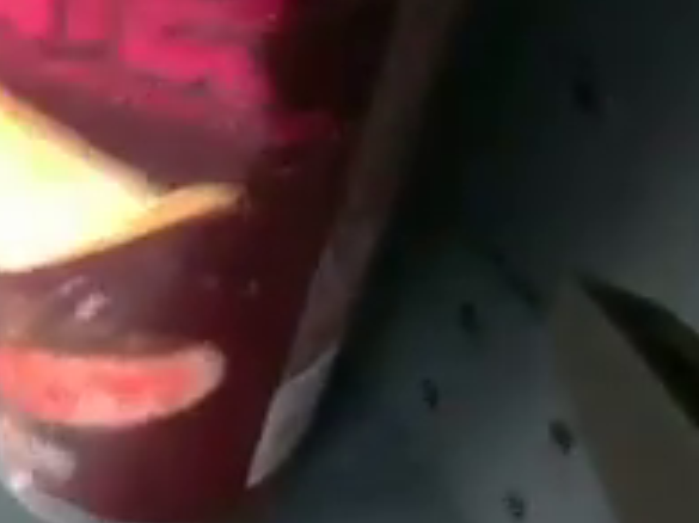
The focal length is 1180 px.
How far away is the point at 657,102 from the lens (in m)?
0.162

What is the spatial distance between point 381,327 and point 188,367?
0.212ft

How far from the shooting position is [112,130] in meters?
0.137

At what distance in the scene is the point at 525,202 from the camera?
0.188 metres

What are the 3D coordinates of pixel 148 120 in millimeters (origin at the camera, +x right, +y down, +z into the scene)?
(-23, -17, 136)

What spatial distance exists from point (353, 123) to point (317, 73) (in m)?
0.012

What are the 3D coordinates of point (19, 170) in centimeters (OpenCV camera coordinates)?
(-4.2, -1.2, 14.7)

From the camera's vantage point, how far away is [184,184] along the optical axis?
5.65 inches

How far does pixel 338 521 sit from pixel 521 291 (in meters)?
0.061

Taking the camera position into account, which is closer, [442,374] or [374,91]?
[374,91]

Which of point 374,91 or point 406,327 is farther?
point 406,327

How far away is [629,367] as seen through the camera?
114 mm

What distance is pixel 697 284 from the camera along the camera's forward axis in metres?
0.166

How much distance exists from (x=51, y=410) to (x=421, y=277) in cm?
7.0

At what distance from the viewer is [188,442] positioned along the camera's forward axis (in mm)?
192

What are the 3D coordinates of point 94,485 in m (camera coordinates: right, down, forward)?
(-0.044, 0.040, 0.203)

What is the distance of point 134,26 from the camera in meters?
0.125

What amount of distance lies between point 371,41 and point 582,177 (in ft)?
0.169

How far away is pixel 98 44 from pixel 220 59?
13 mm

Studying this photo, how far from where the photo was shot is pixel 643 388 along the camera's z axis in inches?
4.40
